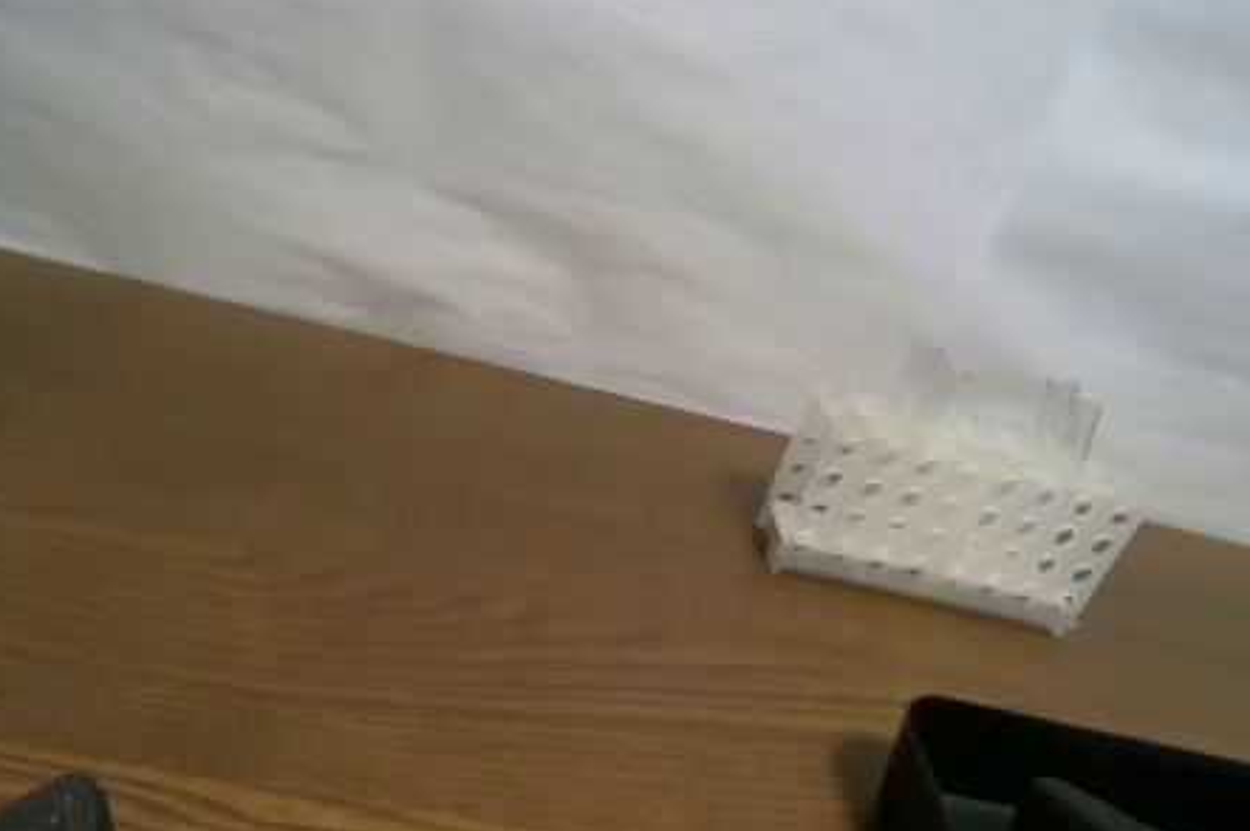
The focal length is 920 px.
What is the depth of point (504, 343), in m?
0.636
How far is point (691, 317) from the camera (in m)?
0.624
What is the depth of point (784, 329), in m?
0.626
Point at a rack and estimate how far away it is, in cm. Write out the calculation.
Position in the image: (954, 510)
Opposite edges: (789, 445), (1139, 523)
Size in pixels = sqrt((1139 - 789)^2 + (523 - 445)^2) = 359 px
Real size: about 19.3 cm
Distance from the camera = focal length * real size / size in pixels = 920 * 19.3 / 359 = 49.5 cm
